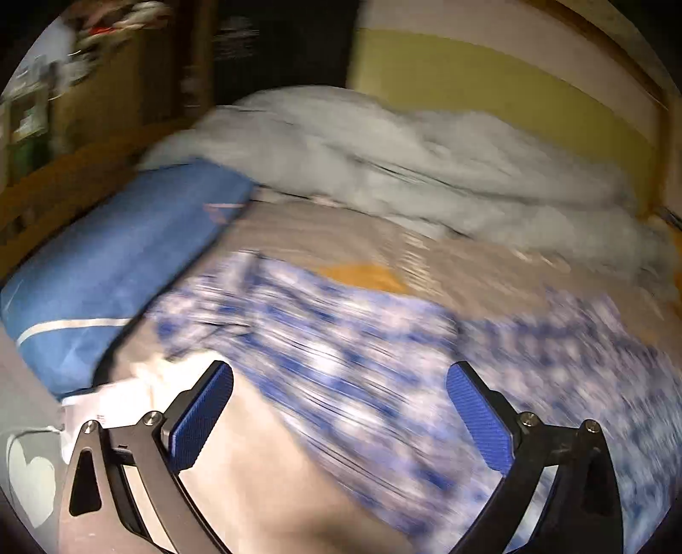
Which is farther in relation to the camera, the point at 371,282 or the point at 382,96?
the point at 382,96

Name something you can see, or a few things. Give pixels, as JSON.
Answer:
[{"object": "blue pillow", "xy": [110, 264]}]

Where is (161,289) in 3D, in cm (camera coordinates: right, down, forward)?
(-25.1, 0.4, 30.5)

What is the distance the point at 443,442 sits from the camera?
7.03 inches

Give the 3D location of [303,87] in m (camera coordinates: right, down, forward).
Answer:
(-0.089, -0.478, 0.490)

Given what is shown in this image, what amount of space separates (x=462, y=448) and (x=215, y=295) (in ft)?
0.975

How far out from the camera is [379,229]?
489 millimetres

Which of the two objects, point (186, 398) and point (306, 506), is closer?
point (186, 398)

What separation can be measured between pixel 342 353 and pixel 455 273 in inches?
10.35

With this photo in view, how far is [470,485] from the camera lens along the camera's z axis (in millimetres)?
144

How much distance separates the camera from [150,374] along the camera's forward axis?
0.210 meters

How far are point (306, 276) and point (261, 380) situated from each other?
16.2cm

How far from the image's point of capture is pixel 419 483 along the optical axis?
0.151m

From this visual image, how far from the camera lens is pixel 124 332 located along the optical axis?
0.238m

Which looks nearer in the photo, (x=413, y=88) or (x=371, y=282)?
(x=371, y=282)

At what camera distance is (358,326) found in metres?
0.282

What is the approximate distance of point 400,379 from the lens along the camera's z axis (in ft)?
0.741

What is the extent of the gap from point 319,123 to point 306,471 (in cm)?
58.0
